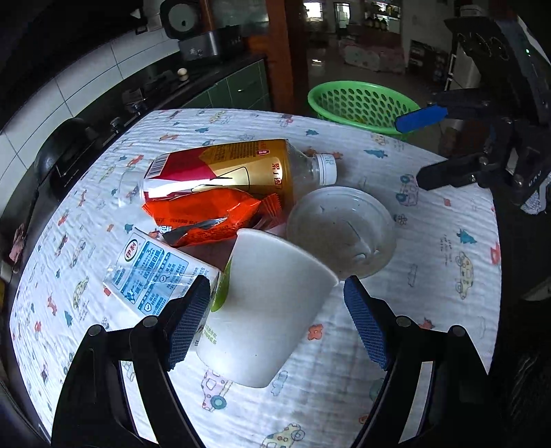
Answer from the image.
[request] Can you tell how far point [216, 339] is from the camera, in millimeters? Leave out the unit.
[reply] 98
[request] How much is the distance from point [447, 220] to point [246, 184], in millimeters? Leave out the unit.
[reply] 215
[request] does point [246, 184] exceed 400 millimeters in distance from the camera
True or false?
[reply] false
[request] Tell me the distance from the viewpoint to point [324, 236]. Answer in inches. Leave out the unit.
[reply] 7.2
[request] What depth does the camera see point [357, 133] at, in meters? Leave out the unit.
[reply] 0.278
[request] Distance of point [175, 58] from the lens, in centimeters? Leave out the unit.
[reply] 86.8
